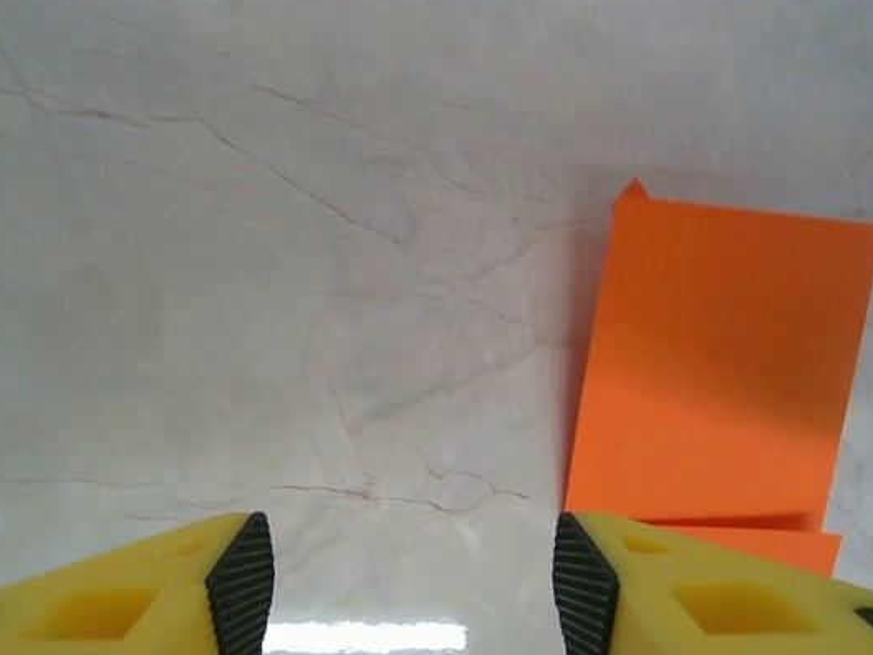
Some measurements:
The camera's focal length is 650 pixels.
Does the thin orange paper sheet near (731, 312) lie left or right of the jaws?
right
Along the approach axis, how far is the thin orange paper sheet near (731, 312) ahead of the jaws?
105 millimetres
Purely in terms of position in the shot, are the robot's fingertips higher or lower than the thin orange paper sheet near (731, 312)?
lower
